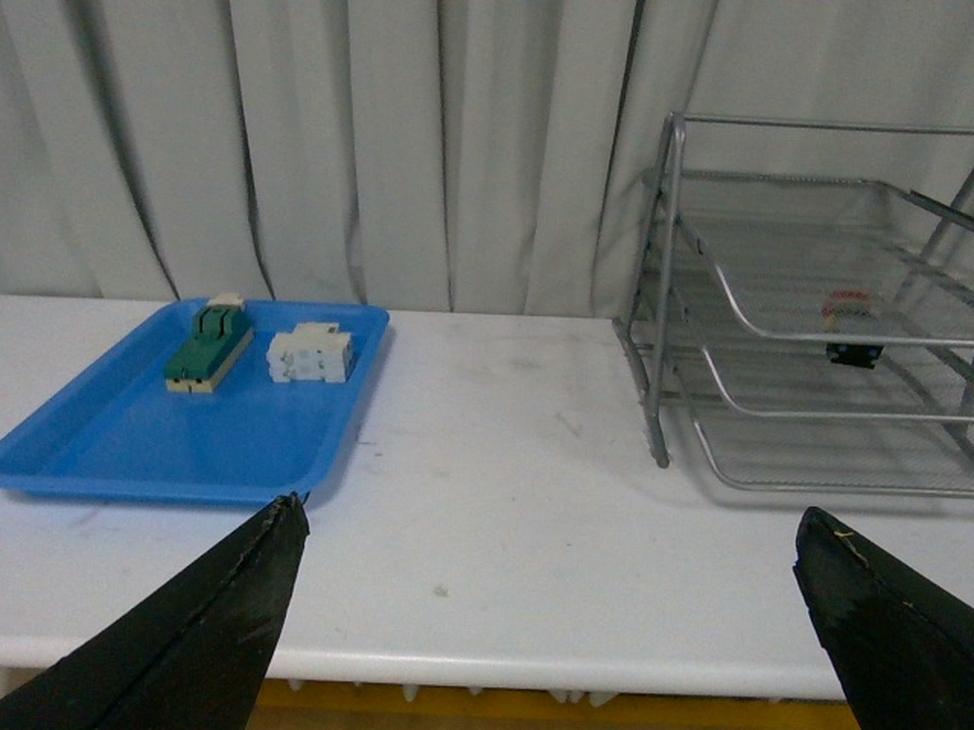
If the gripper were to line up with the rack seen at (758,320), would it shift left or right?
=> Right
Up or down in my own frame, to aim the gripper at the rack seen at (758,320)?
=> Down
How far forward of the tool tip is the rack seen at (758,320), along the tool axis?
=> 28.2 cm
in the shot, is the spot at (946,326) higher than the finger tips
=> Yes
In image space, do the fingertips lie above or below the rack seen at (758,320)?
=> Below
